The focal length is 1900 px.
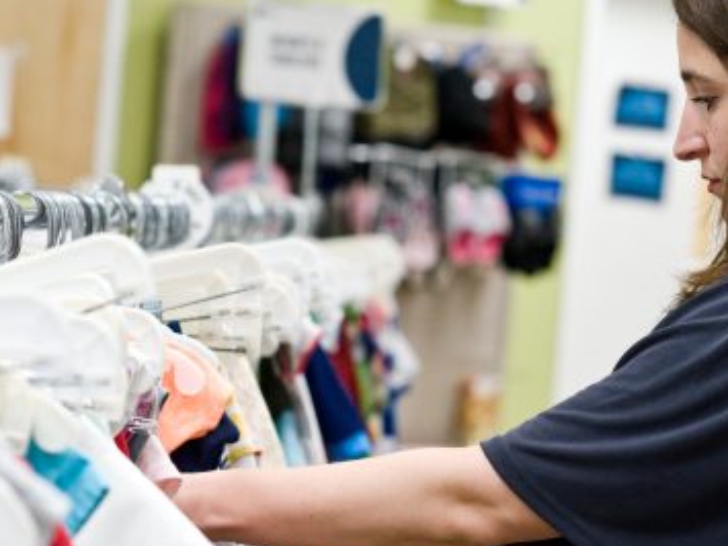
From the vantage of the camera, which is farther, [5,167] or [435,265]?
[435,265]

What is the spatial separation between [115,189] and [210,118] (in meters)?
4.11

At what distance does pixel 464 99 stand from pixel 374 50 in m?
1.48

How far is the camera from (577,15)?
788cm

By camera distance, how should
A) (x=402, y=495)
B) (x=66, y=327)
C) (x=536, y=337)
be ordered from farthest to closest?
(x=536, y=337), (x=402, y=495), (x=66, y=327)

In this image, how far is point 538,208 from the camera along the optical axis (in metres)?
7.27

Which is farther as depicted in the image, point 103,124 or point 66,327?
point 103,124

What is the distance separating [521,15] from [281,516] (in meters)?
6.02

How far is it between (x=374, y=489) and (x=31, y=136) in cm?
523

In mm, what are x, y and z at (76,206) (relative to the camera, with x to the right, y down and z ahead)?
(-392, -91, 2600)

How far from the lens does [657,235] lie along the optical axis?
8138 millimetres

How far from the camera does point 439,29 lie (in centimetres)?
730

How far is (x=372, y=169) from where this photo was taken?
7.00 metres

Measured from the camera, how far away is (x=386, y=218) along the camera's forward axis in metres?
6.98

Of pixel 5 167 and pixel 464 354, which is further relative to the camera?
pixel 464 354

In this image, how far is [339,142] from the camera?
6.86 m

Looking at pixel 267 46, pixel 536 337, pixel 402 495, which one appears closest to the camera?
pixel 402 495

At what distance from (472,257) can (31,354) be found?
5545mm

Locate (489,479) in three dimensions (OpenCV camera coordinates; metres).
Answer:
(0.13, 0.21, 1.91)

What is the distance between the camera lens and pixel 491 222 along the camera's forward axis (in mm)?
7105

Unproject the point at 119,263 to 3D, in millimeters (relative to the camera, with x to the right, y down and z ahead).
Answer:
(-243, -9, 1894)

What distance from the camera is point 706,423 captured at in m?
1.85

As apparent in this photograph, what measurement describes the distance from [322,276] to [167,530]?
5.25ft
